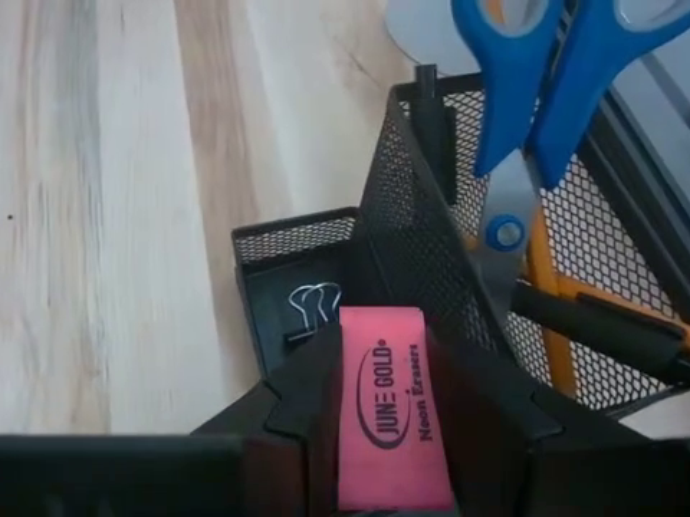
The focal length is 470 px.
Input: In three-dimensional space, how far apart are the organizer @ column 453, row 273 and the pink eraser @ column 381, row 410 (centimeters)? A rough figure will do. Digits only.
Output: 4
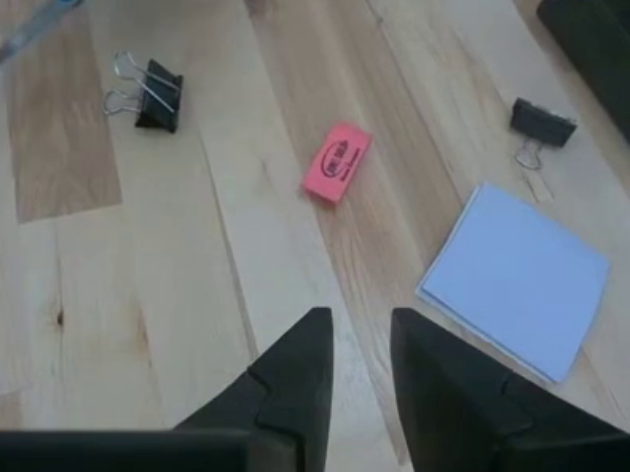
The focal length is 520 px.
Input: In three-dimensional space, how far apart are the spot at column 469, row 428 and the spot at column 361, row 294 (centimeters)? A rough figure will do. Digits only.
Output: 18
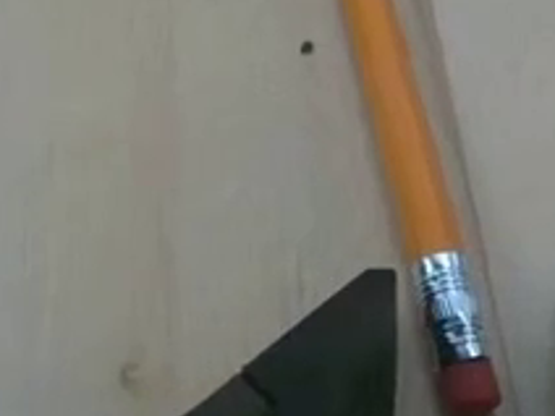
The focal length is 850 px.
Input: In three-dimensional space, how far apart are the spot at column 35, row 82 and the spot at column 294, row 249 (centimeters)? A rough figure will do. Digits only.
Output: 5
